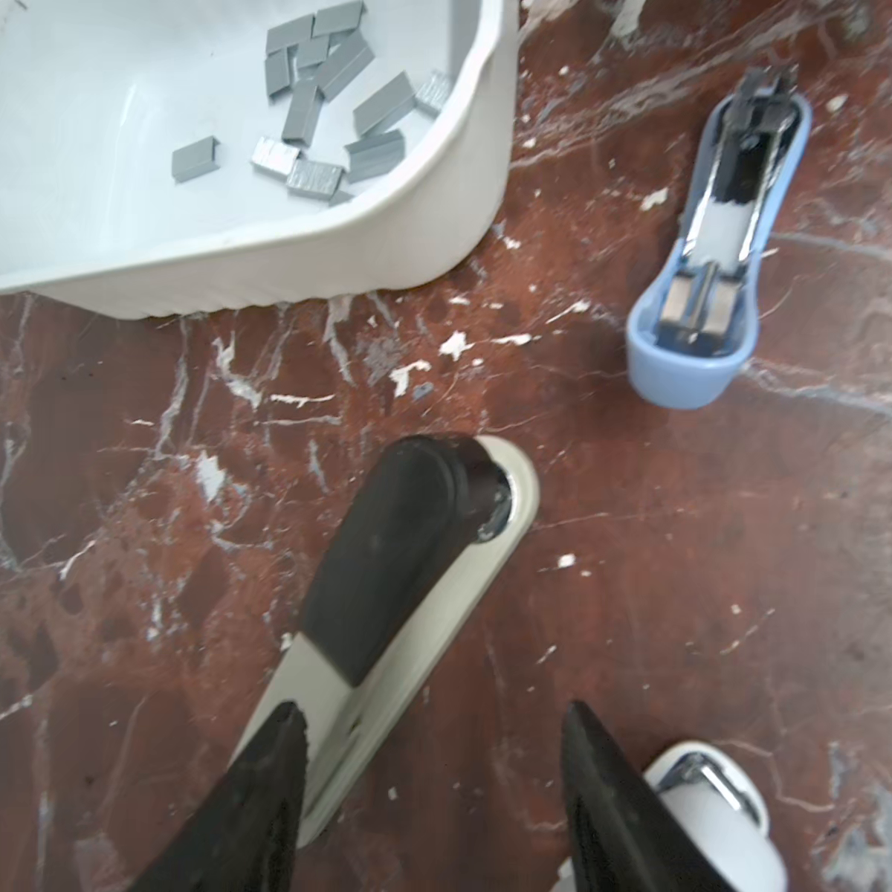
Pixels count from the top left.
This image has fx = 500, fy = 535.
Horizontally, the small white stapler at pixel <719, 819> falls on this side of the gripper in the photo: right
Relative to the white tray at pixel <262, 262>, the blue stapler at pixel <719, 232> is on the right in the image.
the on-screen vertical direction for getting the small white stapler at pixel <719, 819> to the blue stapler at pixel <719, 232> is up
